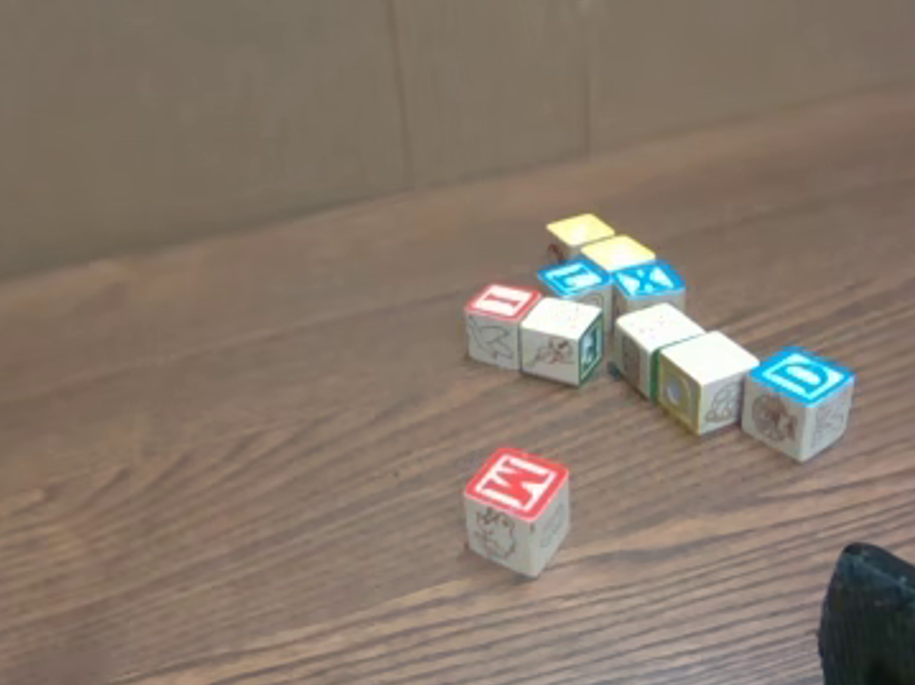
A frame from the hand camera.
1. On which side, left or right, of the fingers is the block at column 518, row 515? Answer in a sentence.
With respect to the fingers, the block at column 518, row 515 is located on the right.
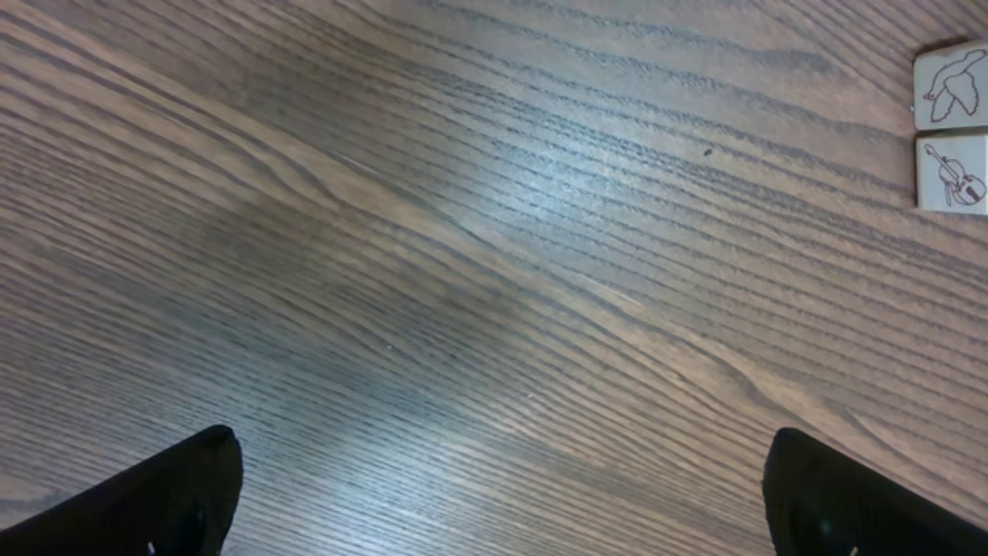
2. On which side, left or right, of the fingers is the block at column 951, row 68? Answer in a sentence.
With respect to the fingers, the block at column 951, row 68 is located on the right.
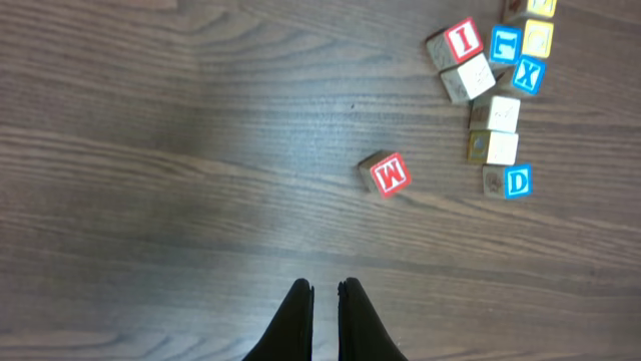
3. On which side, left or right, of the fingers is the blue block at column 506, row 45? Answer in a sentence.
With respect to the fingers, the blue block at column 506, row 45 is located on the right.
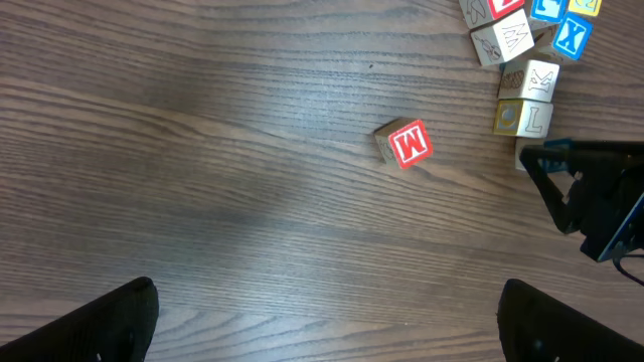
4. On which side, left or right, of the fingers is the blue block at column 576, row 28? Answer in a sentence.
With respect to the fingers, the blue block at column 576, row 28 is located on the right.
